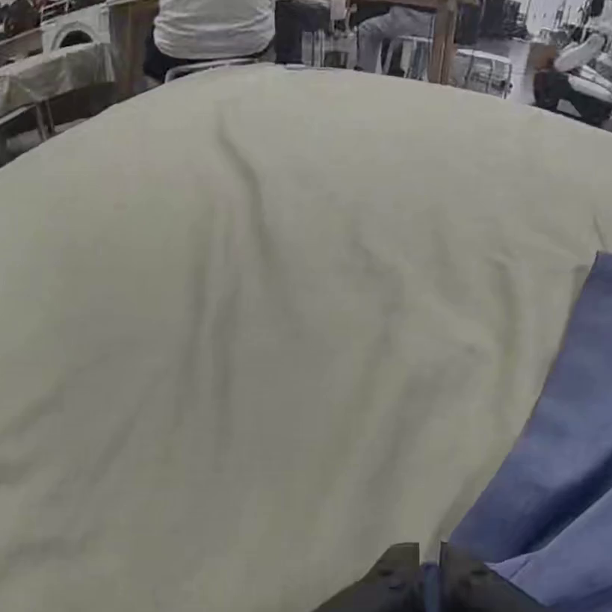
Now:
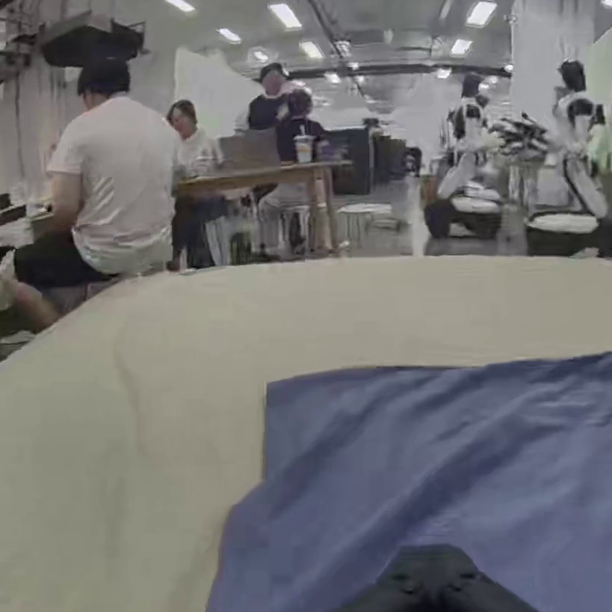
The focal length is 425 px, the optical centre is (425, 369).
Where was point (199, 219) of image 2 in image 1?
[297, 28]
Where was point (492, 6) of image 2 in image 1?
out of view
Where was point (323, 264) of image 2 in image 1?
[462, 94]
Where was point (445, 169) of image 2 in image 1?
[564, 43]
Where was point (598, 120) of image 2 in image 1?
out of view
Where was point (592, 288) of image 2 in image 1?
out of view
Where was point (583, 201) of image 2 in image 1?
out of view
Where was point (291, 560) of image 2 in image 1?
[542, 465]
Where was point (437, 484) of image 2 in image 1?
out of view
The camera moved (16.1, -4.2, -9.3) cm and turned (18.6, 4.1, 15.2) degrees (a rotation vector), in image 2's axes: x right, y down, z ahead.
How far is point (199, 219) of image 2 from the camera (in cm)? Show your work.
In image 1: (297, 28)
Lens distortion: too large to triangulate
Depth ≈ 232.3 cm
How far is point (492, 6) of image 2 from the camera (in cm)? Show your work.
In image 1: out of view, so can't triangulate
Depth ≈ 510.8 cm
